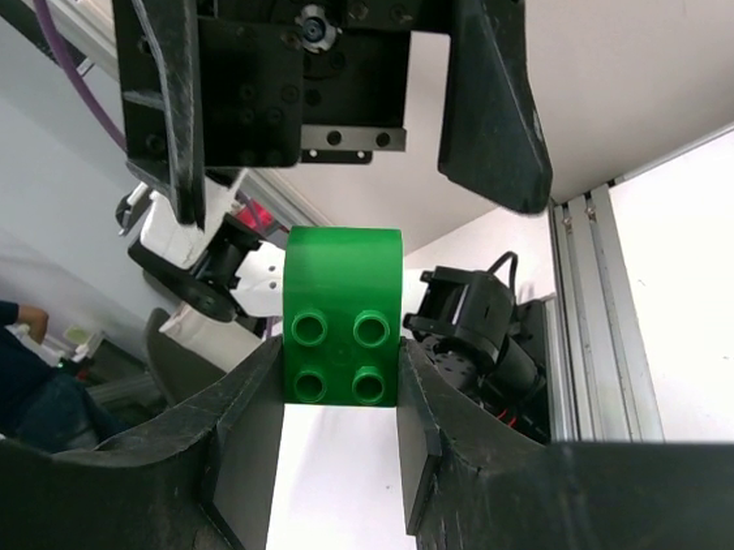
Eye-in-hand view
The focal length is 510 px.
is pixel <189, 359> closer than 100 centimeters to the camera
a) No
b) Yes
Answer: a) No
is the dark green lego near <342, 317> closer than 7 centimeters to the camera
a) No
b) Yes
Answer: a) No
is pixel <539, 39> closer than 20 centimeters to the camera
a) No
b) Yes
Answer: a) No
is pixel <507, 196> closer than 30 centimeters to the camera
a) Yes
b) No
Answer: a) Yes
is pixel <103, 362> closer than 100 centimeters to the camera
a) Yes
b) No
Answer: b) No
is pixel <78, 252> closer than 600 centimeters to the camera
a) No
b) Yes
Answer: b) Yes
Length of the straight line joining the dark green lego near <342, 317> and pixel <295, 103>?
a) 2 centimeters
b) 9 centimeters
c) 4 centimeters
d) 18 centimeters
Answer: b) 9 centimeters
